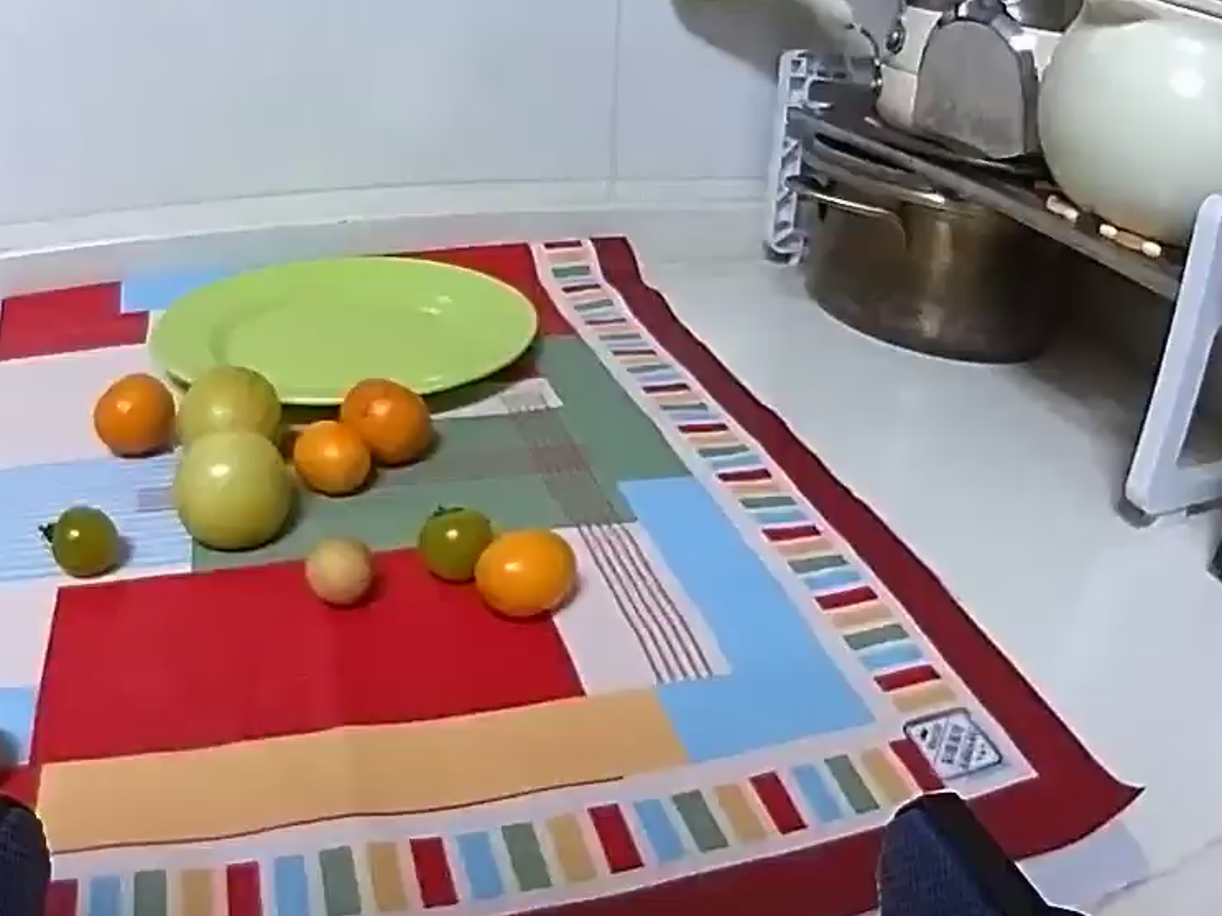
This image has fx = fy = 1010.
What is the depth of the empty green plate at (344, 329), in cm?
58.2
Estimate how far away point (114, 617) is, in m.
0.371
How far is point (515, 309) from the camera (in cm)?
59.3
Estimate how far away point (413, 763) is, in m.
0.310
